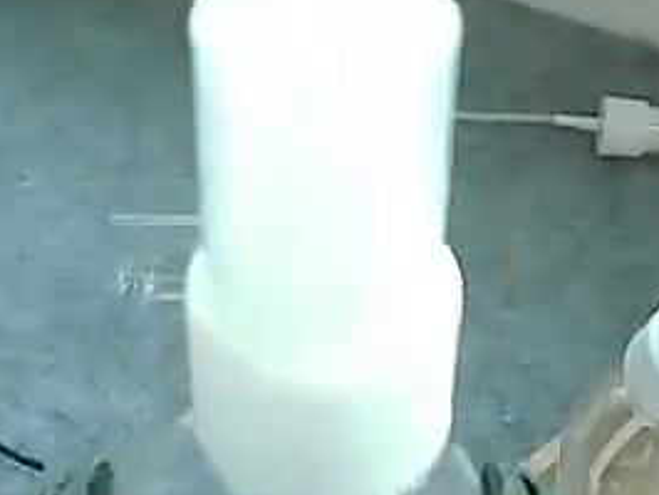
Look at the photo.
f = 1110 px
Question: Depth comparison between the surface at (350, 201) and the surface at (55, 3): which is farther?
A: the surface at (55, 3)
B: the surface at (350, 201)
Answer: A

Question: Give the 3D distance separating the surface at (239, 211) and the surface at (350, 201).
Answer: 9 mm.

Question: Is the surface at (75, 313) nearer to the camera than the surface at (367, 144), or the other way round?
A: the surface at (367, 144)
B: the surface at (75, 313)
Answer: A

